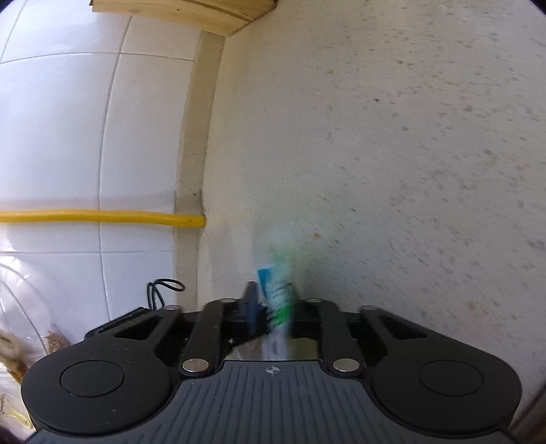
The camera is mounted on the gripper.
Prompt: How much distance lies between the surface at (283, 228) and the surface at (120, 214), point to point? [inches] Roughly is fine.
Response: 11 inches.

Prompt: How do the surface at (428, 198) and the surface at (348, 31) compare, which is closer to the camera?
Response: The surface at (428, 198).

Prompt: Less than 2.4 inches from the camera: is that where the surface at (393, 204) is?
Response: No.

Prompt: From where this photo was taken, how far away is the surface at (89, 286)? [inches] Roughly is fine.
Response: 14 inches.

Prompt: is the surface at (283, 228) closer than 10 inches to the camera
Response: Yes.

Prompt: Say the depth of the surface at (274, 224). [inches] Roughly is fine.
Response: 8 inches.

Prompt: What's the camera's distance to the surface at (120, 214)? [inches] Roughly is fine.
Response: 13 inches.

Prompt: Taking depth into account, what's the distance between the surface at (348, 31) and the surface at (274, 224)? [inches] Roughly is fine.
Response: 6 inches.

